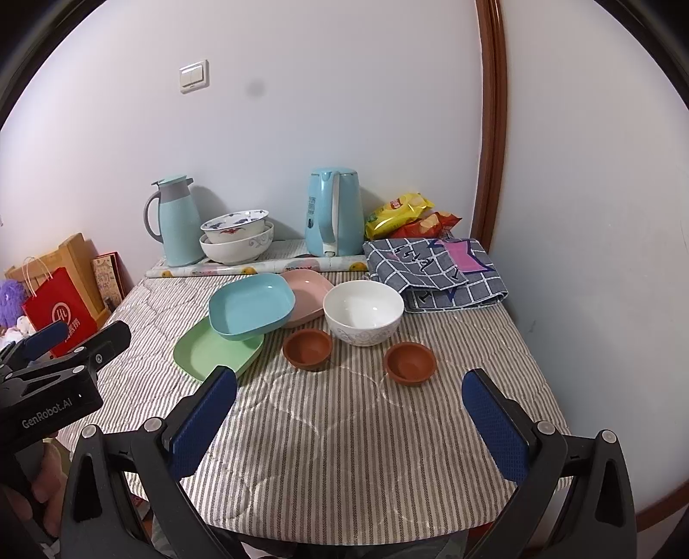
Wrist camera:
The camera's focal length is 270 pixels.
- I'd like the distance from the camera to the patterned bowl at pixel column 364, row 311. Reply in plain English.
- The estimated depth of the patterned bowl at pixel column 364, row 311 from the camera is 44.4 cm.
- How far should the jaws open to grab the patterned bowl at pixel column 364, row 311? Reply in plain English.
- The width of the patterned bowl at pixel column 364, row 311 is 11.8 cm.
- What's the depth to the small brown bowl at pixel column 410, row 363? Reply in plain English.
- Looking through the camera, the small brown bowl at pixel column 410, row 363 is about 36.9 cm away.
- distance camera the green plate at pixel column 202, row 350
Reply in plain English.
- The green plate at pixel column 202, row 350 has a depth from the camera of 38.9 cm.
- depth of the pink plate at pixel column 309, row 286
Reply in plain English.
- From the lens, the pink plate at pixel column 309, row 286 is about 53.1 cm away.
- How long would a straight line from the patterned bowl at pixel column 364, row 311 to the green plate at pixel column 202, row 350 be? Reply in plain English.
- From the patterned bowl at pixel column 364, row 311 to the green plate at pixel column 202, row 350 it is 28.6 cm.
